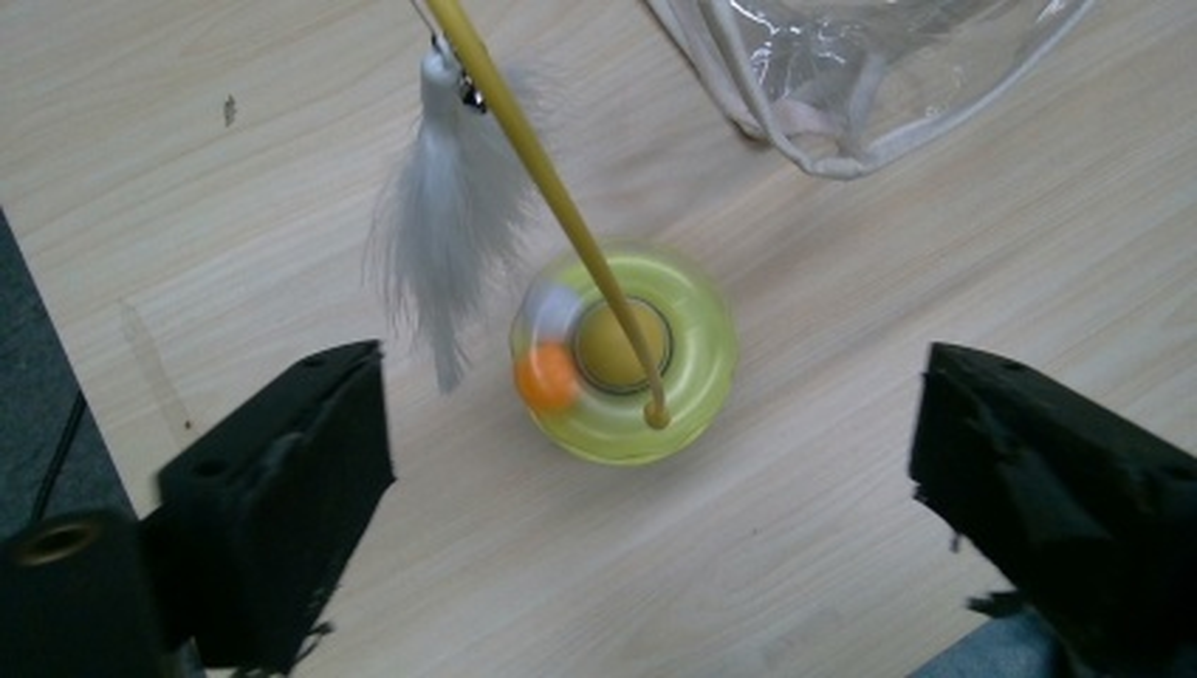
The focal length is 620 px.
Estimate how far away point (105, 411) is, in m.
0.273
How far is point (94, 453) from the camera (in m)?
0.879
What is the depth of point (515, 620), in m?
0.265
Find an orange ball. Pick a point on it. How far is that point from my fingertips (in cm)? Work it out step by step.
Where the fingertips would meet: at (650, 380), depth: about 11.4 cm
Orange ball: at (546, 371), depth: about 23.1 cm
Forward = object depth - fingertip depth = 23.1 - 11.4 = 11.7 cm
Right of the fingertips: about -2.9 cm
Down from the fingertips: about 0.5 cm
Straight-line distance = sqrt(forward^2 + right^2 + down^2) = sqrt(11.7^2 + (-2.9)^2 + 0.5^2) = 12.1 cm
